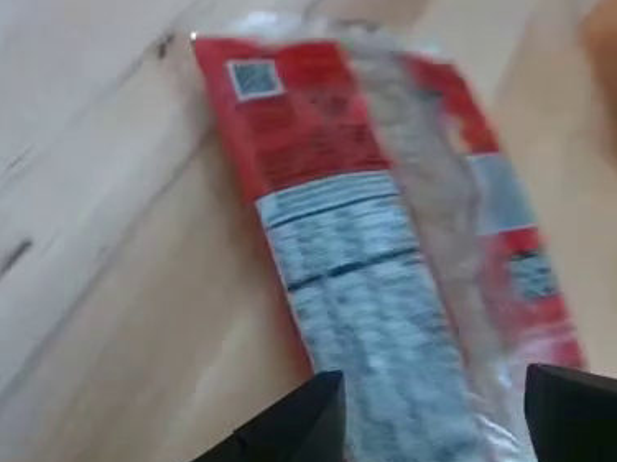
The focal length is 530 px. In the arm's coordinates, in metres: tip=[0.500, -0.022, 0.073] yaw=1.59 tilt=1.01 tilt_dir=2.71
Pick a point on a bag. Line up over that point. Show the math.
Bag: at (380, 311)
Where the gripper would land: (361, 426)
Gap right in the picture ~ 0.002 m
Gap up in the picture ~ 0.029 m
Picture right, in the arm's axes = (cos(yaw), sin(yaw)) = (cos(1.59), sin(1.59)) = (-0.019, 1.000)
Picture up, in the arm's axes = (-sin(yaw), cos(yaw)) = (-1.000, -0.019)
Move = gap right * picture right + gap up * picture up = 0.002 * (-0.019, 1.000) + 0.029 * (-1.000, -0.019) = (-0.029, 0.001) m
Target = tip + move = (0.500, -0.022) + (-0.029, 0.001) = (0.471, -0.021) m
Length of the move = sqrt((-0.029)**2 + 0.001**2) = 0.029 m
Lined up before moving (within 0.02 m)? 0.029 >= 0.02, so no
